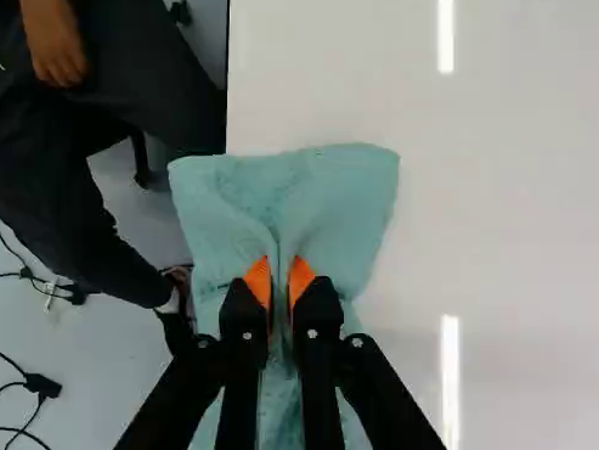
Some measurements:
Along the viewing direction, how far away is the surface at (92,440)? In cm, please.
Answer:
97
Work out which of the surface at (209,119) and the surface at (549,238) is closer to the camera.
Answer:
surface at (549,238)
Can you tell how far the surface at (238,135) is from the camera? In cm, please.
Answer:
23
